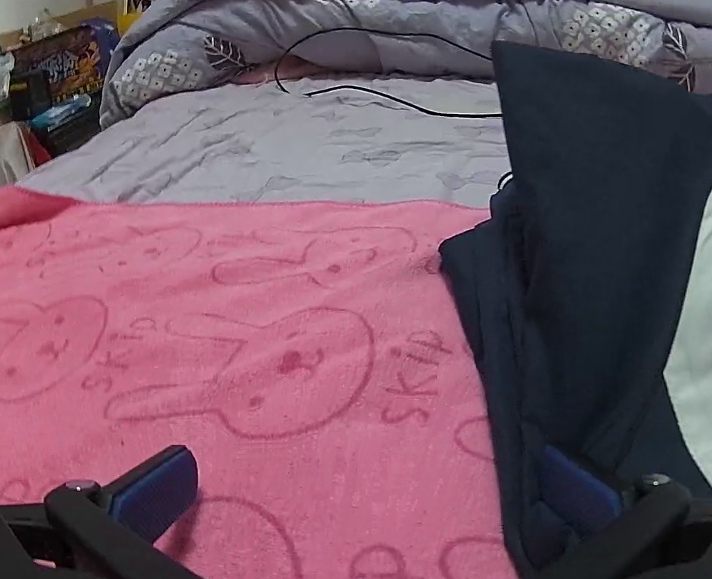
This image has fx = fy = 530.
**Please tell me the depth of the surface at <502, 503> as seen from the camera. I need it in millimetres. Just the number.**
139

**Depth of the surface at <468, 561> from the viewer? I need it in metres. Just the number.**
0.126

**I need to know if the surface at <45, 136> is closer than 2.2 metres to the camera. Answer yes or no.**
Yes

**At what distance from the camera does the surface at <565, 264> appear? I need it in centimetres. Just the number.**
17.7

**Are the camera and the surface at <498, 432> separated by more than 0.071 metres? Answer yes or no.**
Yes

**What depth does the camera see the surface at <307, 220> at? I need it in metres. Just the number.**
0.334

